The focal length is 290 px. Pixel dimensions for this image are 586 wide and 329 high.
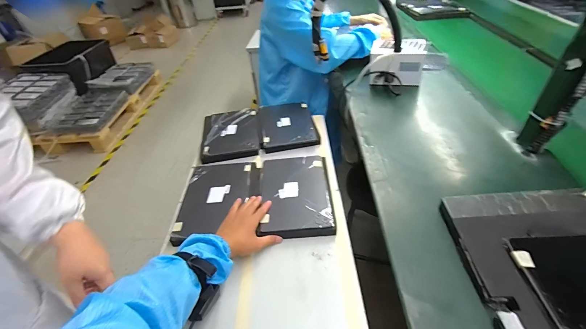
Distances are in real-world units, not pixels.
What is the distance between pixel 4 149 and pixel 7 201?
0.078 meters

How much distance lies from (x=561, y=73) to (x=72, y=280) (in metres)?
0.913

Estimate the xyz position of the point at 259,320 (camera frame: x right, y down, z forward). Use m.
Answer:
(-0.062, 0.289, 0.535)

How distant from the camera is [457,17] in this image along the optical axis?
1336 millimetres

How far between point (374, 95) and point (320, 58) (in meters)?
0.211

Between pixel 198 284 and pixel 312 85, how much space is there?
936 mm

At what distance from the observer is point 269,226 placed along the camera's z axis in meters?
0.666

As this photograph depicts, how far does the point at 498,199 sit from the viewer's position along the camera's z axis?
51.4 cm

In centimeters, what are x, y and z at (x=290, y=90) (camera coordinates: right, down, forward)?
(-1.1, -31.1, 120.4)

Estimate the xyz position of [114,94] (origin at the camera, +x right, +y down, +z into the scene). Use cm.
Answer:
(-131.8, -51.9, 213.3)

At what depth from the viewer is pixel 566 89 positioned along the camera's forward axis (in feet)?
1.722

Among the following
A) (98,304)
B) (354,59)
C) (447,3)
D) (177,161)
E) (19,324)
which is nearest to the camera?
(98,304)

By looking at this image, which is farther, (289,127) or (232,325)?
(289,127)

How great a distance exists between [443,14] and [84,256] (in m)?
1.624

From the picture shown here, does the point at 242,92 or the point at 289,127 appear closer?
the point at 289,127

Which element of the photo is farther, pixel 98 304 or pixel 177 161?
pixel 177 161

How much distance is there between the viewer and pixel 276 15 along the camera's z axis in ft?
3.408

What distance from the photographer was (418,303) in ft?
1.362

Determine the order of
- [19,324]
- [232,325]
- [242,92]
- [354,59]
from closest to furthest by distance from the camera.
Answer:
[19,324] → [232,325] → [354,59] → [242,92]

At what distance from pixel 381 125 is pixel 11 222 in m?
0.912

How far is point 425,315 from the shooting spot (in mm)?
403

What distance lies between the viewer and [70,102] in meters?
2.073

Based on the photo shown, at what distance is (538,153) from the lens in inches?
24.05
